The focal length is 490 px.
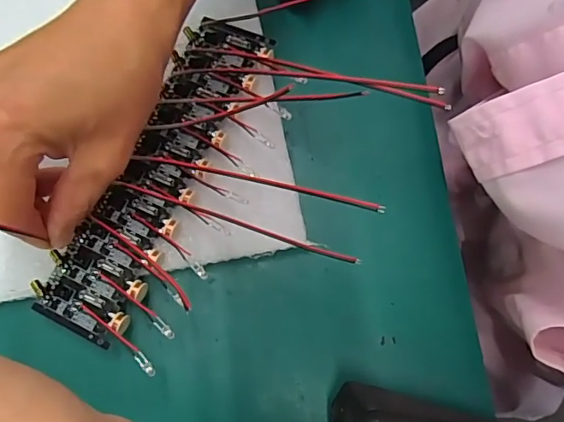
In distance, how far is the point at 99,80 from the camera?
0.171m

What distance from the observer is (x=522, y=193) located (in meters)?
0.191

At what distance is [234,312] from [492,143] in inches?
5.06

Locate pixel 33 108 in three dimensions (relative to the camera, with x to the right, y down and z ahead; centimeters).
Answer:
(-8.2, -3.4, 16.0)

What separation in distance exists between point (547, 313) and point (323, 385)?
0.096m

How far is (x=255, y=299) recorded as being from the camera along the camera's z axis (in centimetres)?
22.3

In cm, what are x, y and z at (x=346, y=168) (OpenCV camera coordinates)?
(3.1, -2.0, 24.4)

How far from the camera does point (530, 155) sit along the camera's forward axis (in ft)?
0.619

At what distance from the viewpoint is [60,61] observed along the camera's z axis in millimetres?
168

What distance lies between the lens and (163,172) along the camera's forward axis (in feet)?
0.744

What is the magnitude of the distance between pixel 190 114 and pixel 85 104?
7.1 centimetres

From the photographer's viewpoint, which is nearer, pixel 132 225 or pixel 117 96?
pixel 117 96

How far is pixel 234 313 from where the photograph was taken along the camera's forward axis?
221 mm

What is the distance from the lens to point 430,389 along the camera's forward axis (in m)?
0.210

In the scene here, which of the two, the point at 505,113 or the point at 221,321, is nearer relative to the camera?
the point at 505,113

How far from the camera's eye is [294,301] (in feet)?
0.734

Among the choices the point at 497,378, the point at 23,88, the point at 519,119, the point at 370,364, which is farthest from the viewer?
the point at 497,378

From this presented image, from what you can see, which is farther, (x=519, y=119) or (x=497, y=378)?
(x=497, y=378)

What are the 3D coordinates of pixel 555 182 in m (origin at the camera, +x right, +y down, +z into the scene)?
(0.098, -0.010, 0.183)

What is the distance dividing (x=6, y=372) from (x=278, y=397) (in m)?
0.137

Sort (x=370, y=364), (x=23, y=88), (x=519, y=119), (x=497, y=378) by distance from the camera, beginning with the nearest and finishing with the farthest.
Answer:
(x=23, y=88) < (x=519, y=119) < (x=370, y=364) < (x=497, y=378)

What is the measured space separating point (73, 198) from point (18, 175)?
30 mm
